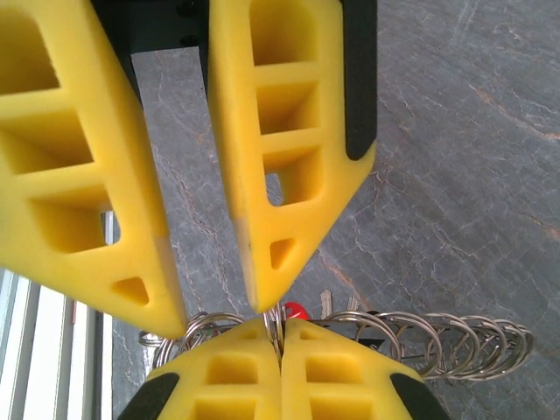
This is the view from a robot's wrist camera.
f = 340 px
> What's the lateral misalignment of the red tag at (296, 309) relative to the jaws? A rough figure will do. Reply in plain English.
1 cm right to line up with the red tag at (296, 309).
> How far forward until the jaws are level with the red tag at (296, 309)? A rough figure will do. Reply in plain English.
It's 12 cm.
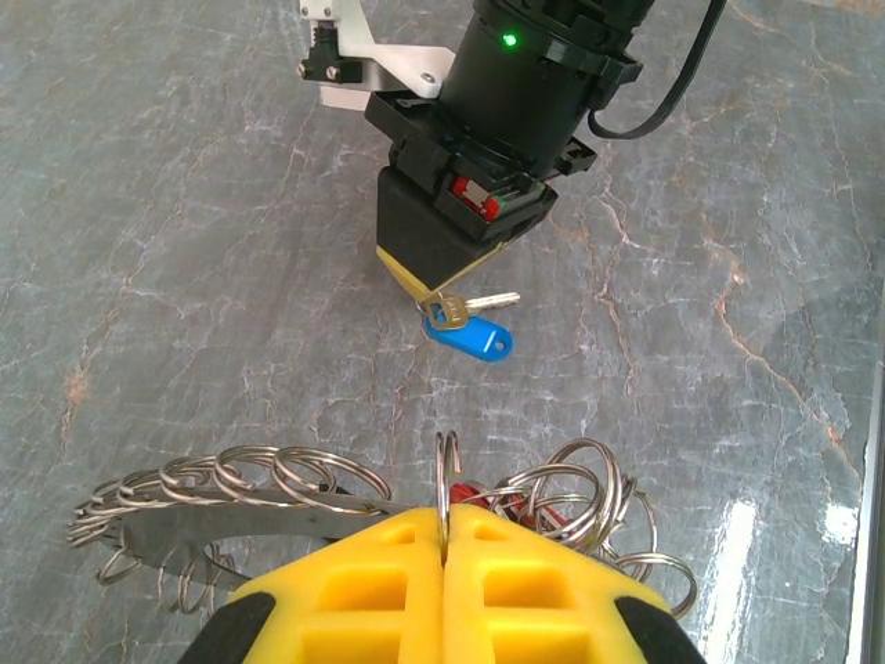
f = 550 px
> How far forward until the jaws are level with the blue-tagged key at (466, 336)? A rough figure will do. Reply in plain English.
It's 18 cm.
